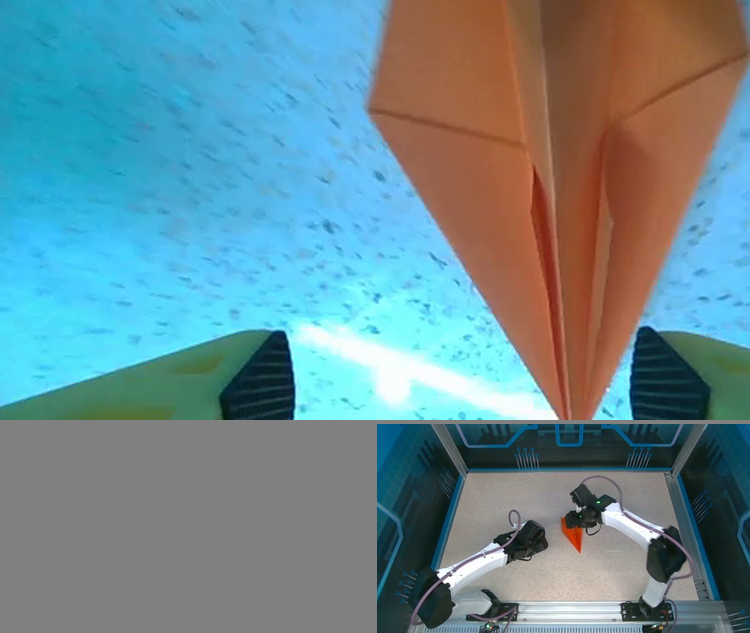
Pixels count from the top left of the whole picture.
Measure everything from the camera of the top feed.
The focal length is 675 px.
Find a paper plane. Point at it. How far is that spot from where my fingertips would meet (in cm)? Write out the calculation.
Where the fingertips would meet: pixel (464, 364), depth ≈ 9.3 cm
Paper plane: pixel (564, 91), depth ≈ 18.0 cm
Ahead = object depth - fingertip depth = 18.0 - 9.3 = 8.7 cm
Right of the fingertips ≈ 2.8 cm
Down from the fingertips ≈ -4.1 cm
Distance = sqrt(ahead^2 + right^2 + down^2) = sqrt(8.7^2 + 2.8^2 + (-4.1)^2) = 10.0 cm
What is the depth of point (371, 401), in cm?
23.4
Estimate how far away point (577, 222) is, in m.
0.188
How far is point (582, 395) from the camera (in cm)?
19.5
